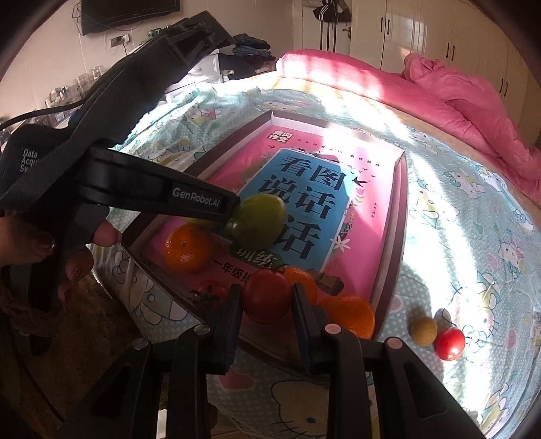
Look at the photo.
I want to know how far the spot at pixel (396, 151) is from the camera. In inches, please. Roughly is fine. 9 inches
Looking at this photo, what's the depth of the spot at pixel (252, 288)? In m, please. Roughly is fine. 0.10 metres
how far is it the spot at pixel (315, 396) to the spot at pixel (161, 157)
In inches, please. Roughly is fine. 14 inches
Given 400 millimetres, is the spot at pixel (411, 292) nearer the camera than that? Yes
